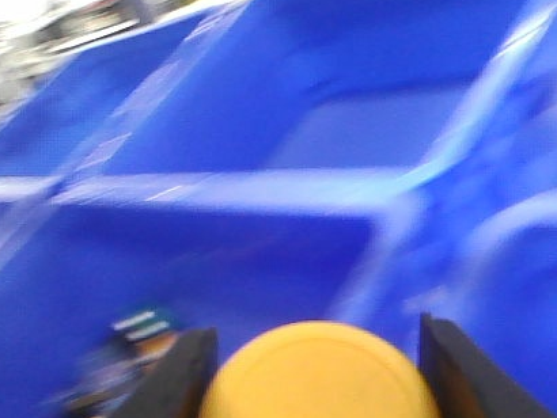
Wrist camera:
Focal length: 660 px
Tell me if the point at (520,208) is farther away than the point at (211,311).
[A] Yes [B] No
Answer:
B
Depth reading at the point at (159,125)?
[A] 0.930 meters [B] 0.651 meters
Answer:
B
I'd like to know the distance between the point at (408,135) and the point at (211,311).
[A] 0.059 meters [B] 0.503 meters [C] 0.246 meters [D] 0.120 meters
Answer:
C
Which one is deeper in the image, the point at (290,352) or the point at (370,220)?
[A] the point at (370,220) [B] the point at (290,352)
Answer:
A
